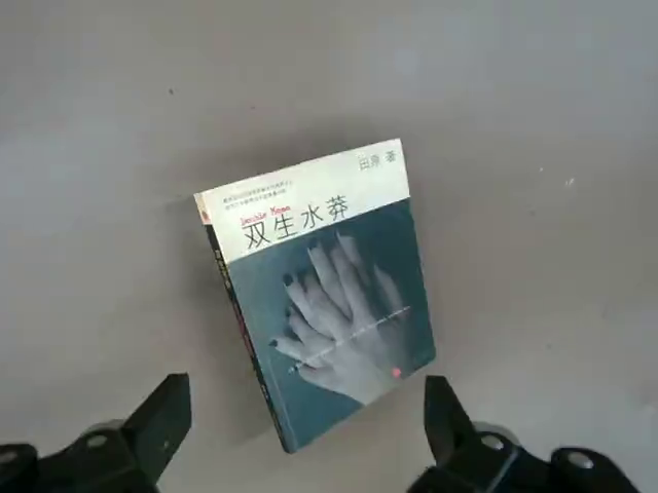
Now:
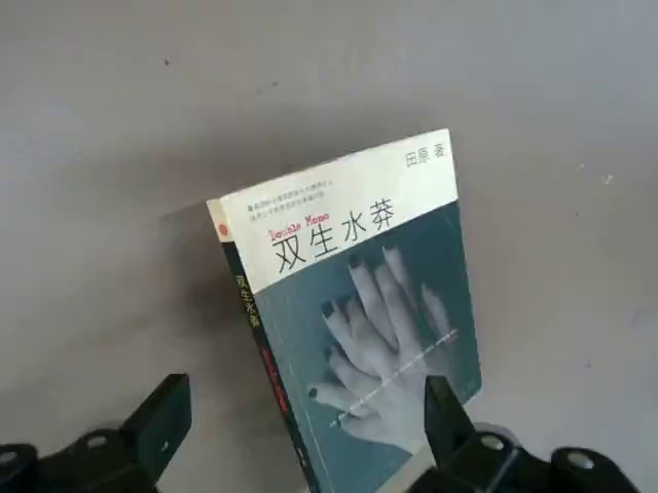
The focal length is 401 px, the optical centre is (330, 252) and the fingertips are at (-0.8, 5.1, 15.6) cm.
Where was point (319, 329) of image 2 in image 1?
[280, 294]
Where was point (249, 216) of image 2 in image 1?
[224, 206]
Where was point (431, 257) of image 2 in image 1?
[384, 244]
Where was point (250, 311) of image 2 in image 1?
[224, 277]
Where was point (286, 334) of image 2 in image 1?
[252, 296]
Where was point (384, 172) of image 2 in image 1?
[339, 174]
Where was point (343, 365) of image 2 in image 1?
[301, 325]
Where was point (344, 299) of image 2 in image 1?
[302, 273]
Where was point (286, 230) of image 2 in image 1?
[254, 217]
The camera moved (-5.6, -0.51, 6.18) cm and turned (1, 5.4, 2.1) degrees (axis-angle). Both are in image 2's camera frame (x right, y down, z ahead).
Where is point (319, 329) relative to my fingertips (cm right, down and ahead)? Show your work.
Match in image 1: (280, 294)
Lens distortion: small
With the camera's turn undone = (280, 294) rotated by (-1, -5.4, -2.1) degrees = (243, 304)
Disparity in x = 243 - 319 = -76 px
Pixels from centre = 243 - 330 = -87 px
Depth = (focal length * move right - pixels from centre * move ahead) / disparity = (401 * (-5.6) - (-87) * 6.18) / (-76) = (-2245.6 - (-537.66)) / (-76) = -1707.94 / (-76) = 22.5 cm
Right of the camera = (x - centre x) * depth / focal length = (319 - 330) * 22.5 / 401 = -0.6 cm
Down from the camera = (y - centre y) * depth / focal length = (329 - 252) * 22.5 / 401 = 4.3 cm
From the fingertips = (right, down, depth) - fingertips = (-0.6, 4.3, 22.5) - (-0.8, 5.1, 15.6) = (0.2, -0.8, 6.9) cm
Between the fingers? no
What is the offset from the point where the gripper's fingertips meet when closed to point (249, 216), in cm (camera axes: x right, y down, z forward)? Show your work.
Match in image 1: (224, 206)
Lens distortion: small
With the camera's turn undone = (224, 206) rotated by (-1, -5.4, -2.1) degrees = (181, 217)
Disparity in x = 181 - 249 = -68 px
Pixels from centre = 181 - 330 = -149 px
Depth = (focal length * move right - pixels from centre * move ahead) / disparity = (401 * (-5.6) - (-149) * 6.18) / (-68) = (-2245.6 - (-920.82)) / (-68) = -1324.78 / (-68) = 19.5 cm
Right of the camera = (x - centre x) * depth / focal length = (249 - 330) * 19.5 / 401 = -3.9 cm
Down from the camera = (y - centre y) * depth / focal length = (216 - 252) * 19.5 / 401 = -1.8 cm
From the fingertips = (right, down, depth) - fingertips = (-3.9, -1.8, 19.5) - (-0.8, 5.1, 15.6) = (-3.1, -6.9, 3.9) cm
Between the fingers? no
